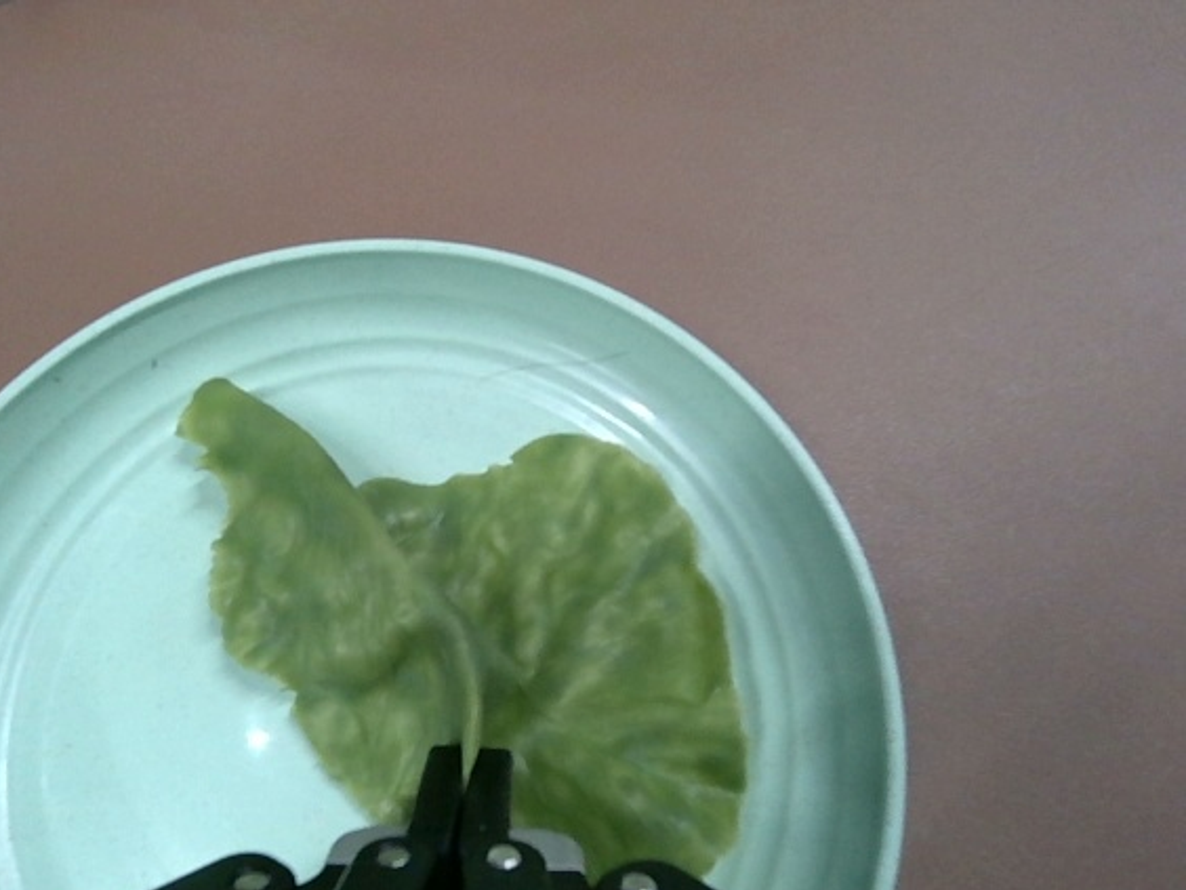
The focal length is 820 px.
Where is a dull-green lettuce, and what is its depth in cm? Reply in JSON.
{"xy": [524, 604], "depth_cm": 17.4}
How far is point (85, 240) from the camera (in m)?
0.22
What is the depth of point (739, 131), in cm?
24.6
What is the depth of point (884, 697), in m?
0.17
